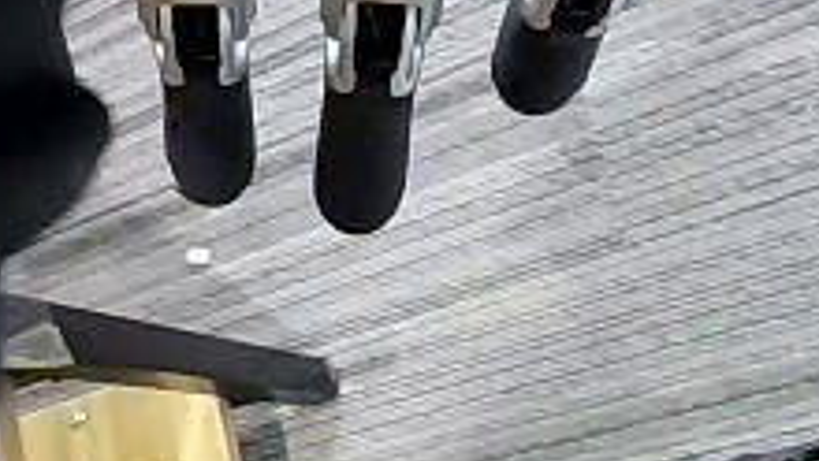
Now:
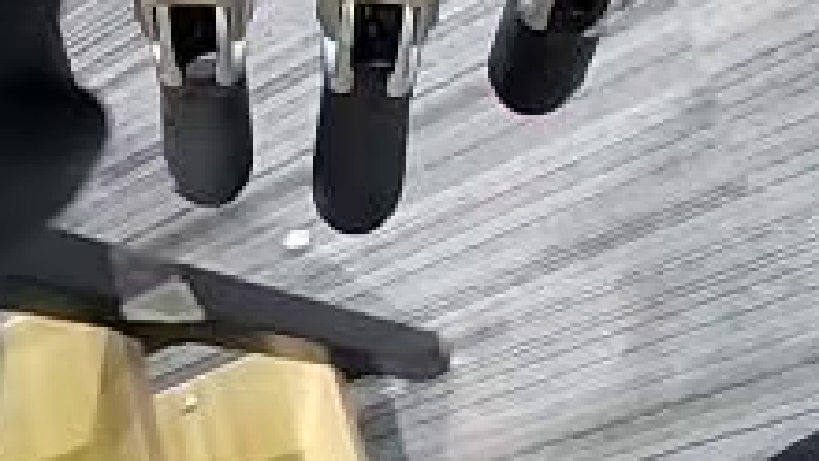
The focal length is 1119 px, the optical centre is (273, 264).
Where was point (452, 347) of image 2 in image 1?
[340, 374]
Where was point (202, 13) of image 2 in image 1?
on the gripper
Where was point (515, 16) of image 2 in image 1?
on the gripper
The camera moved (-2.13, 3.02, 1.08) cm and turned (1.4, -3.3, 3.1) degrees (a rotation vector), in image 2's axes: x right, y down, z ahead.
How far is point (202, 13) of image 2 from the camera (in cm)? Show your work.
Same point in image 1: it moves with the camera, so can't triangulate
Depth by eye ≈ 15.2 cm
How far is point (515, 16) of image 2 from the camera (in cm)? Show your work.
Same point in image 1: it moves with the camera, so can't triangulate
Depth by eye ≈ 16.7 cm
